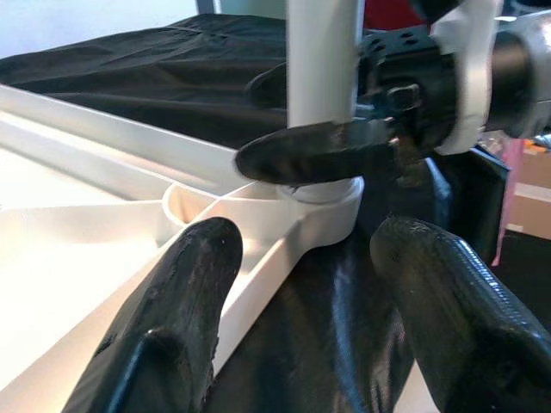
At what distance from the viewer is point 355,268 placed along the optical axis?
0.206 metres

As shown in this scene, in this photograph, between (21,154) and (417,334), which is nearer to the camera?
(417,334)

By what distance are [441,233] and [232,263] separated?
0.053 m

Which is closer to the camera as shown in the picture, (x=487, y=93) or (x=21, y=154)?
(x=487, y=93)

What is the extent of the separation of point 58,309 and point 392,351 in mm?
174

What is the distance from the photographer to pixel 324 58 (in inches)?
6.36

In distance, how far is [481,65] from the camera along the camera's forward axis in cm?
14.7

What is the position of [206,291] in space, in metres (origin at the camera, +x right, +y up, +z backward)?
(-0.015, -0.018, -0.073)

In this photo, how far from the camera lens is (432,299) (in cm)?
7.0

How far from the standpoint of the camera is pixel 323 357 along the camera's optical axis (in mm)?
164

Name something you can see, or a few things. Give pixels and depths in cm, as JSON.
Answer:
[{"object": "corner socket", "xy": [331, 202], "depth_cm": 20.3}]

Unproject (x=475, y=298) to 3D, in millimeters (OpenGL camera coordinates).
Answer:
(34, -16, -61)

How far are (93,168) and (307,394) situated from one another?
0.227 metres

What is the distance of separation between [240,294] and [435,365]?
10.1 cm

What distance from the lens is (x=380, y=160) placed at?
0.520ft

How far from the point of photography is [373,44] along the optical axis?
17.8cm

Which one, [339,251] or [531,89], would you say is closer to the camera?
[531,89]

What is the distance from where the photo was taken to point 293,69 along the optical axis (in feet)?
0.562
